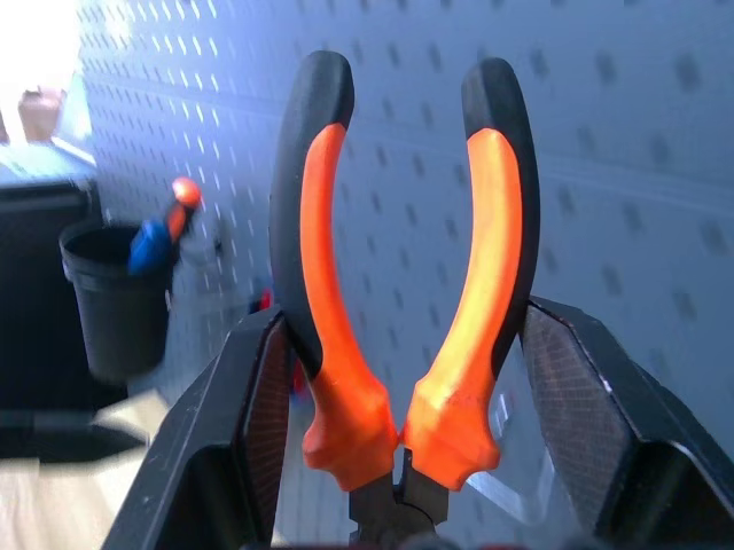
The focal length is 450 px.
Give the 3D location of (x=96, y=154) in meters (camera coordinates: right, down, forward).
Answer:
(-0.319, -0.145, 0.535)

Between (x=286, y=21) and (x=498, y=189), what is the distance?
21.1 cm

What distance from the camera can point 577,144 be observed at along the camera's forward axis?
159mm

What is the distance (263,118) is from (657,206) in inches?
8.79

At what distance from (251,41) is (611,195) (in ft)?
0.743

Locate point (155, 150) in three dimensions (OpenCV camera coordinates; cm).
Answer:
(-19.2, -11.5, 41.4)

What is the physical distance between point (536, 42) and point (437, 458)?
147 mm

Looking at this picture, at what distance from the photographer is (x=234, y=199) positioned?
0.332 m

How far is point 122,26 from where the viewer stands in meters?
0.407

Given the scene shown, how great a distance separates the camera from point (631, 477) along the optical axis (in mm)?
63

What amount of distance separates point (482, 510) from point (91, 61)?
0.558 meters

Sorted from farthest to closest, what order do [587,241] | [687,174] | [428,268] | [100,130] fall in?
[100,130], [428,268], [587,241], [687,174]

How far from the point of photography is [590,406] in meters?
0.071

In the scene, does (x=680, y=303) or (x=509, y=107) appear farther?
(x=680, y=303)

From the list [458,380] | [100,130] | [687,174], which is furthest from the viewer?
[100,130]

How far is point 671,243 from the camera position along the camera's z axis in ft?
0.482

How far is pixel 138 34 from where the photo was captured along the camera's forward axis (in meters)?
0.386

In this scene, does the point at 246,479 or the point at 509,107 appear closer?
the point at 246,479

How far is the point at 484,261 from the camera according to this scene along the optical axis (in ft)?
0.299

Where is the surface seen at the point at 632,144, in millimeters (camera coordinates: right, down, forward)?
(89, -43, 147)

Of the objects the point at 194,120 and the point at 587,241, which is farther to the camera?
the point at 194,120

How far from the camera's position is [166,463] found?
0.061 metres

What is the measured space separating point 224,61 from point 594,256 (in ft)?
0.862
